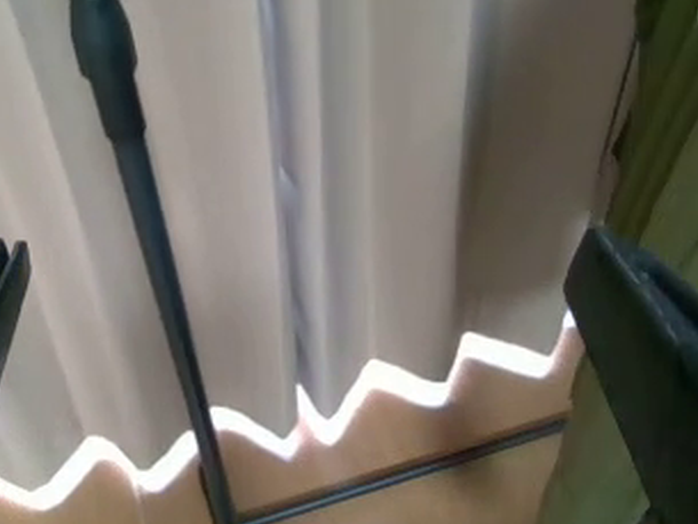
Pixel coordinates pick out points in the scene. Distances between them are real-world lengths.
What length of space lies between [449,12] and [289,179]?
0.229 meters

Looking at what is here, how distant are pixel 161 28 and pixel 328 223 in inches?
11.93

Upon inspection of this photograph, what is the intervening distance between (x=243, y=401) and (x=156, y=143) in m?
0.472

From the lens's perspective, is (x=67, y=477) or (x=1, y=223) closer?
(x=1, y=223)

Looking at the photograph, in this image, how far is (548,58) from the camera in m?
0.854

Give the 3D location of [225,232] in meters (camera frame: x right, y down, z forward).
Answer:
(-0.145, -0.034, 0.844)

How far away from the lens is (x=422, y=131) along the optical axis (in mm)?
855

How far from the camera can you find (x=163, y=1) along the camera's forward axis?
64.8cm

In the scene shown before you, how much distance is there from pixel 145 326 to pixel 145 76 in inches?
13.21

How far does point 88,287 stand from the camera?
0.837 metres

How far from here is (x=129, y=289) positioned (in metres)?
0.853

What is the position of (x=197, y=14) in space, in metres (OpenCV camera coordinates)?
(-0.136, -0.220, 0.655)

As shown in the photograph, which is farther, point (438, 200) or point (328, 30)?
point (438, 200)

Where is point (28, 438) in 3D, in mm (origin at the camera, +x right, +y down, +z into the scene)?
(-454, 249, 989)

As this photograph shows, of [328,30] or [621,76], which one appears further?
[621,76]

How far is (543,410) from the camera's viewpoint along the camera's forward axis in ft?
3.924

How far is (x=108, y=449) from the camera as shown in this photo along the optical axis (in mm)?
1102

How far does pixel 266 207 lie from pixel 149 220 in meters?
0.319

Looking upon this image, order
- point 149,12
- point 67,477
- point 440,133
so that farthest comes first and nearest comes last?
point 67,477
point 440,133
point 149,12

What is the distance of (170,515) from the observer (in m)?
1.082

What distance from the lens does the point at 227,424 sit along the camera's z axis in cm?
113.1

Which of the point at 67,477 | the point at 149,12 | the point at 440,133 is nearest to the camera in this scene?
the point at 149,12

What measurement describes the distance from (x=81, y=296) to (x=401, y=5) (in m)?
0.477
